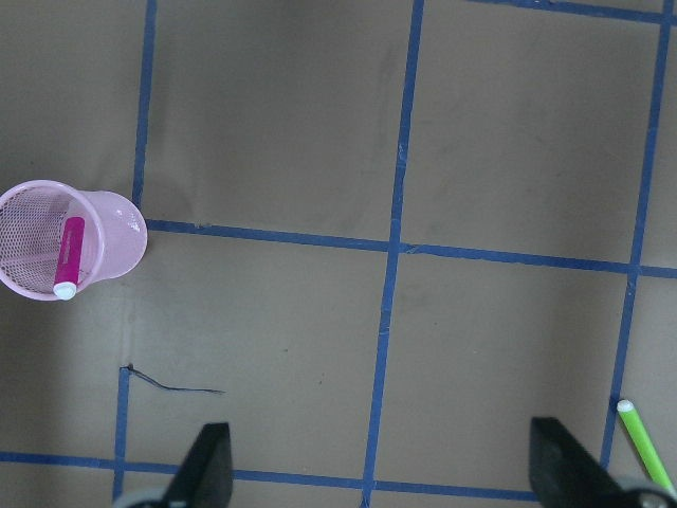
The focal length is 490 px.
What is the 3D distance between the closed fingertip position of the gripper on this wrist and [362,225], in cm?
32.4

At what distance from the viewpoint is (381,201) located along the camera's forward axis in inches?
18.57

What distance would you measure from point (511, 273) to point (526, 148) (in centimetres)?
12.1

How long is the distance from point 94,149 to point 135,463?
1.006ft

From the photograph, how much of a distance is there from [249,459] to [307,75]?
377 mm

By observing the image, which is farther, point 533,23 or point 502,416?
point 502,416

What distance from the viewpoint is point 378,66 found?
46.1cm

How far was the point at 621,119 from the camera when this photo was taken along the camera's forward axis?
1.547ft

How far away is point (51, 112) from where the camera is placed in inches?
17.92

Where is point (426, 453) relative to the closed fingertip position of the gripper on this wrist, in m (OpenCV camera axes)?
(0.075, 0.143, 0.334)

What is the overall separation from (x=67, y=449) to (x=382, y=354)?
324mm

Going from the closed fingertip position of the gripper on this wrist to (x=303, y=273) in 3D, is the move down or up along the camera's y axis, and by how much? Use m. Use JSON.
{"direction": "up", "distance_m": 0.039}

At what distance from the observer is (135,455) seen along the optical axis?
0.485 metres

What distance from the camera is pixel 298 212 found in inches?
18.51

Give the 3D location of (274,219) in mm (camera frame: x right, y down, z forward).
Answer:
(-63, -33, 470)

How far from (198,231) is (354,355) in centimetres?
19.3

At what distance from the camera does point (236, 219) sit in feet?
1.538

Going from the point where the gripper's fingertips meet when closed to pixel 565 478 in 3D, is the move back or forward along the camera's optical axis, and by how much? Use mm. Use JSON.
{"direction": "back", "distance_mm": 39}

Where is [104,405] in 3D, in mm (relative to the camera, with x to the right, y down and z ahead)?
(-231, 148, 480)

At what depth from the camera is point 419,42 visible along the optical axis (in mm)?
460

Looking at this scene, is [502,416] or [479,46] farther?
[502,416]

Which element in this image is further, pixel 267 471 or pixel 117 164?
pixel 267 471

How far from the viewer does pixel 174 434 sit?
0.485 meters

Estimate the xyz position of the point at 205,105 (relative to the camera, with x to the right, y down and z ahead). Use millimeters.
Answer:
(-126, -139, 459)

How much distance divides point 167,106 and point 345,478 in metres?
0.401
